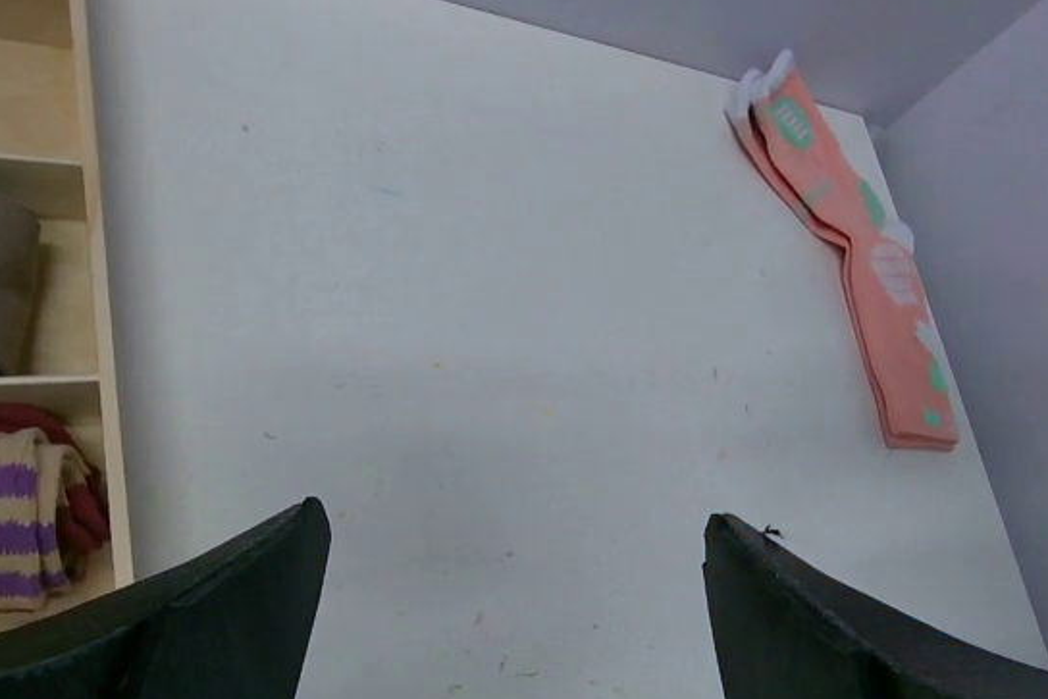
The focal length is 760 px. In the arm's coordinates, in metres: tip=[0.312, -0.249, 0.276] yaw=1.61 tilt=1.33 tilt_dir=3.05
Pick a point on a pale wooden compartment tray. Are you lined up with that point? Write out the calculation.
Pale wooden compartment tray: at (14, 133)
Where the gripper would land if it went straight down: (279, 666)
Gap right in the image ≈ -0.173 m
Gap up in the image ≈ 0.250 m
Image right, in the arm's axes = (cos(yaw), sin(yaw)) = (cos(1.61), sin(1.61)) = (-0.039, 0.999)
Image up, in the arm's axes = (-sin(yaw), cos(yaw)) = (-0.999, -0.039)
Move = gap right × image right + gap up × image up = -0.173 × (-0.039, 0.999) + 0.250 × (-0.999, -0.039) = (-0.243, -0.183) m
New position = tip + move = (0.312, -0.249) + (-0.243, -0.183) = (0.069, -0.432) m
Length of the move = √((-0.243)² + (-0.183)²) = 0.304 m
Lined up (within 0.02 m)? 0.304 ≥ 0.02, so no
